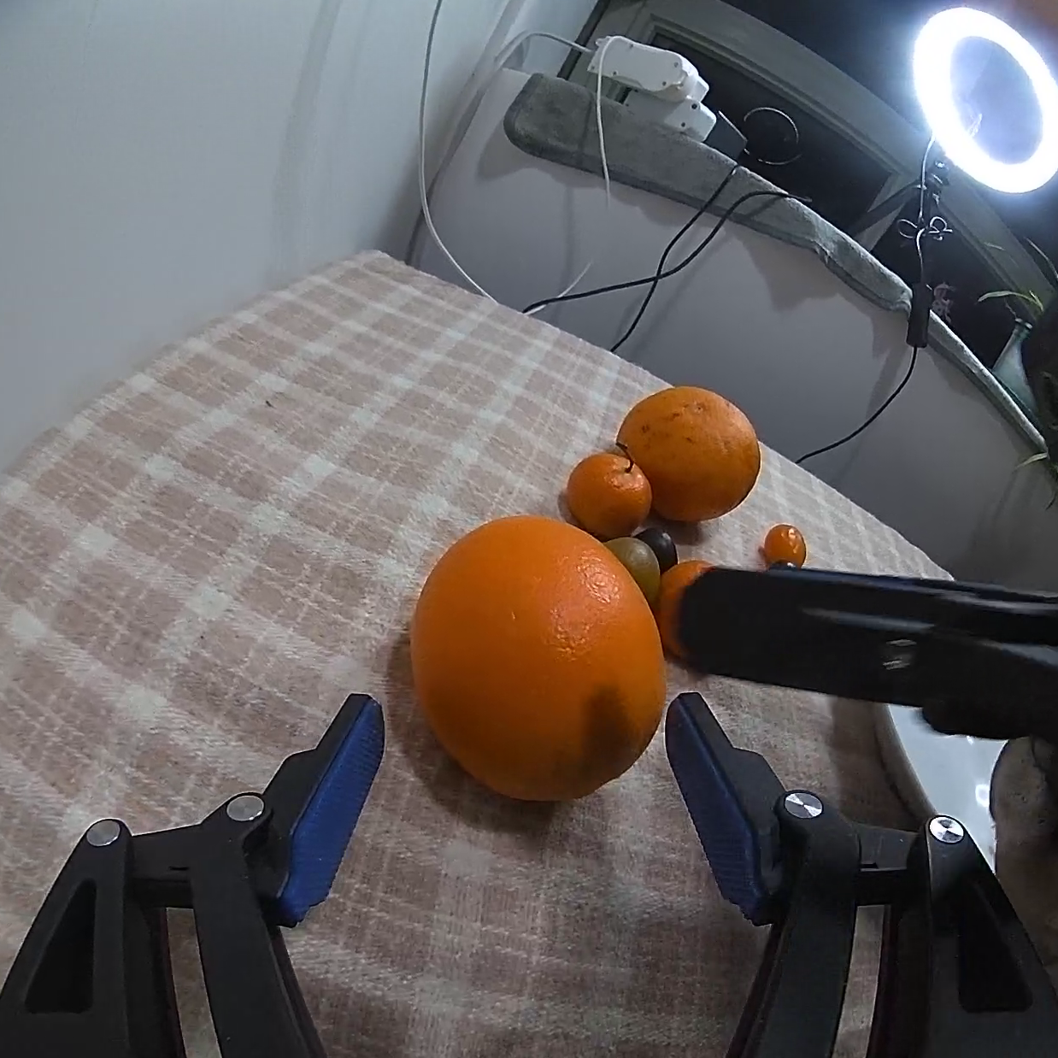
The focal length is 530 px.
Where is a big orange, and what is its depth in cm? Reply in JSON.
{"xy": [535, 647], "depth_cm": 10.8}
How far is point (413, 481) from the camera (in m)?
0.20
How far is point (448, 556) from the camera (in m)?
0.13
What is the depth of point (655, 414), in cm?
23.9
